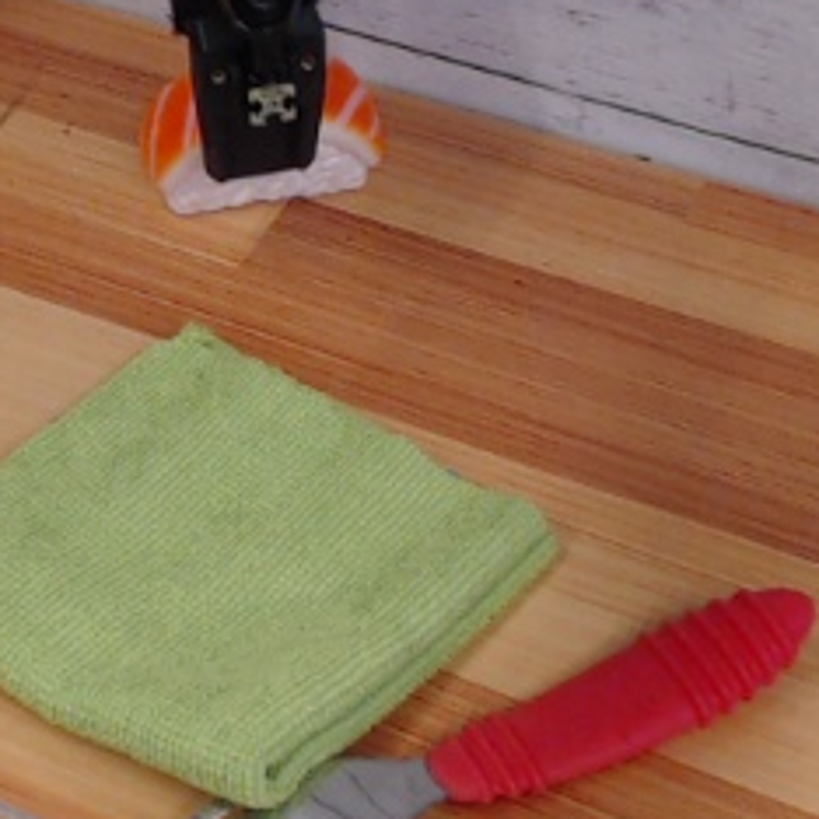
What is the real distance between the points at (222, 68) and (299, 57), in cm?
1.7
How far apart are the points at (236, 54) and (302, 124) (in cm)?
3.9
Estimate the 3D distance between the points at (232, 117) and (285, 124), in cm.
2.1
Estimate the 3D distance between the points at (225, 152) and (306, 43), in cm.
3.7
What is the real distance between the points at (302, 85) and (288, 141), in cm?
2.8
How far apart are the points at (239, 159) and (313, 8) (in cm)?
4.8
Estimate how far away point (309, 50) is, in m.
0.46
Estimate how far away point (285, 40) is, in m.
0.46
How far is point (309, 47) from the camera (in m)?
0.46
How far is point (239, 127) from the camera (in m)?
0.49
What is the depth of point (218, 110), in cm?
47.2
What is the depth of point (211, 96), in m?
0.47
